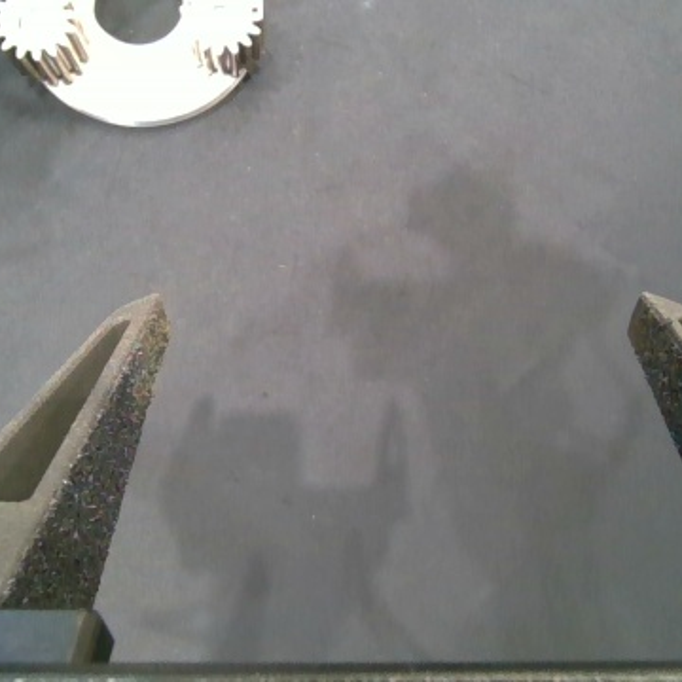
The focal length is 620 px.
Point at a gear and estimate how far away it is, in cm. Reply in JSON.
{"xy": [40, 35], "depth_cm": 32.7}
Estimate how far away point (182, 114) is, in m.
0.337
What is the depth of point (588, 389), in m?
0.356
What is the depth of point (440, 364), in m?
0.347
